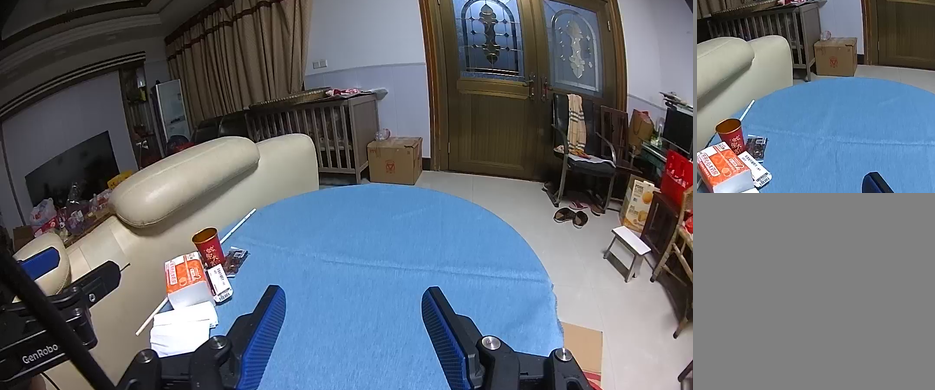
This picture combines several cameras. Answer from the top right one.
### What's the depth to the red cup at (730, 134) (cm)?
The camera sees the red cup at (730, 134) at a depth of 50.3 cm.

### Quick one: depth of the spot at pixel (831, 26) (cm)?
From the lens, the spot at pixel (831, 26) is about 273.4 cm away.

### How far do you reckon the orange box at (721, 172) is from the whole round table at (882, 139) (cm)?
From the orange box at (721, 172) to the whole round table at (882, 139) it is 41.1 cm.

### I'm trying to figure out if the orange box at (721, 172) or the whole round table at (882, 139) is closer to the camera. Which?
Of the orange box at (721, 172) and the whole round table at (882, 139), nearest the camera position is the orange box.

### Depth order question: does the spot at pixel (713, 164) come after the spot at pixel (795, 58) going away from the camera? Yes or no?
No.

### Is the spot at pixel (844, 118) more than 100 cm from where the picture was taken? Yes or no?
No.

